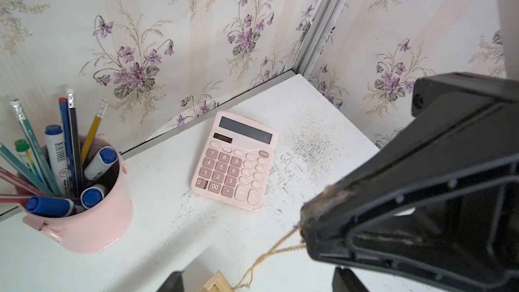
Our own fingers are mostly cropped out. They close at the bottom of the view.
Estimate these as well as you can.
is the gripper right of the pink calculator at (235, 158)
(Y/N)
Y
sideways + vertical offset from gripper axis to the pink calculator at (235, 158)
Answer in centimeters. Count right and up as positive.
(-4.7, -14.5)
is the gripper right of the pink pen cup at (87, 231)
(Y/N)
Y
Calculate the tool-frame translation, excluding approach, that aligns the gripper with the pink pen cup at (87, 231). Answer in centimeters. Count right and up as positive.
(-19.1, -12.6)
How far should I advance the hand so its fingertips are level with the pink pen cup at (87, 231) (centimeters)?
14.4
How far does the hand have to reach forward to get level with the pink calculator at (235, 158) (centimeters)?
31.7
